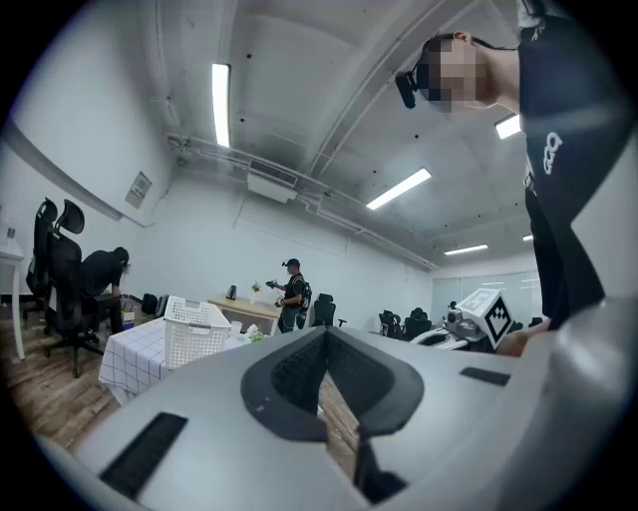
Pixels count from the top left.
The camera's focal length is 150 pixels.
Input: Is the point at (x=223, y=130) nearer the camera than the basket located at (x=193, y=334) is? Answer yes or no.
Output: No
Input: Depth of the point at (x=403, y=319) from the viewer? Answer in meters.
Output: About 4.256 m.
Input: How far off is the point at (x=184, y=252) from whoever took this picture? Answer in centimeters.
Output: Close to 233.0 cm.
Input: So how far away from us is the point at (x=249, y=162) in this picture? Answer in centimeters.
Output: Looks like 239.8 cm.
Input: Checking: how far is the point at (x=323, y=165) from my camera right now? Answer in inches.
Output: The camera is 108.1 in from the point at (x=323, y=165).
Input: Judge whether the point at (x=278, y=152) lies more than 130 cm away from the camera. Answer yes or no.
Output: Yes
